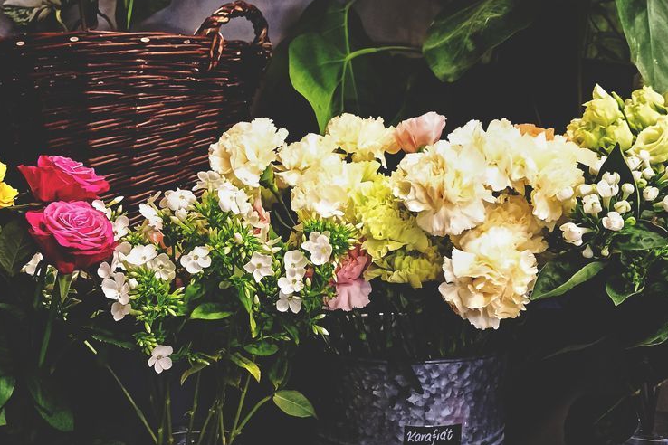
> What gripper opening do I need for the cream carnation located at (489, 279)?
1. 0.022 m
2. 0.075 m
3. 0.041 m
2
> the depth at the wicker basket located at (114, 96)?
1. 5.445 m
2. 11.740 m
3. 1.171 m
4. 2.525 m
3
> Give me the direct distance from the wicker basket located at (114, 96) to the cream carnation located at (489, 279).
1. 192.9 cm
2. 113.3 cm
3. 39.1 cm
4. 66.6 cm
3
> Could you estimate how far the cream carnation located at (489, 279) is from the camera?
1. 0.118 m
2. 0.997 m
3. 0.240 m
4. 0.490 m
2
